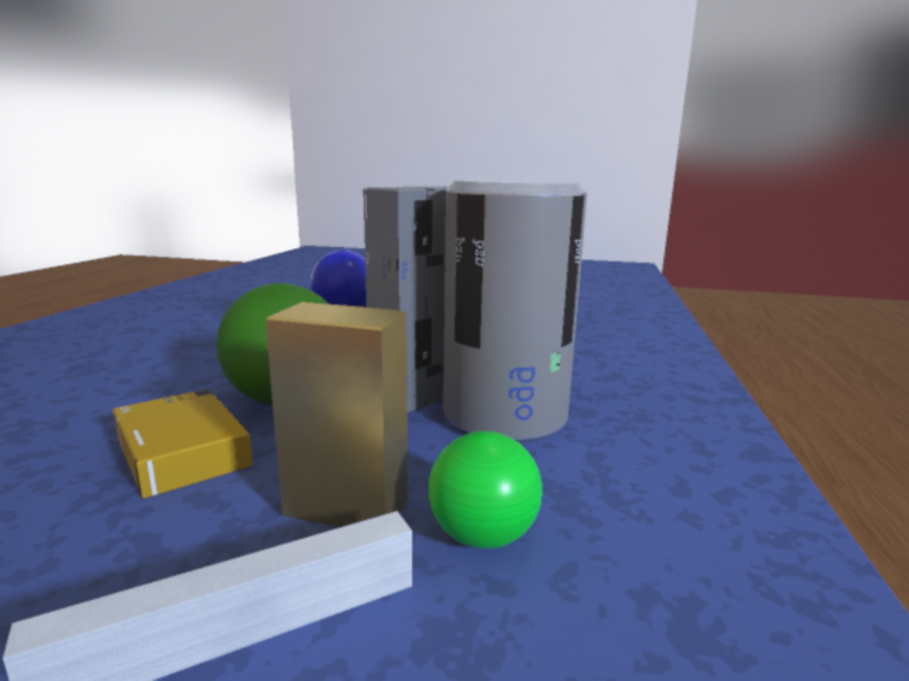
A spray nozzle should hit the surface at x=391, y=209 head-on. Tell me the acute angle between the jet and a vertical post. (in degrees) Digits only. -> 90
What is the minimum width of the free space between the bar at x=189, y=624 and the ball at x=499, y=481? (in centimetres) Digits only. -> 1.3
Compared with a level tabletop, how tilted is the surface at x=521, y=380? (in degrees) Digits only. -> 90
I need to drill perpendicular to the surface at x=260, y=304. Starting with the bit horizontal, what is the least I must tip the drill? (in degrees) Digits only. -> 56
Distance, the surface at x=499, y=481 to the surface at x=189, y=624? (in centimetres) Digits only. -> 9.4
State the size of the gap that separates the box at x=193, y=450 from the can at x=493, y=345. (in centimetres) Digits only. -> 9.5
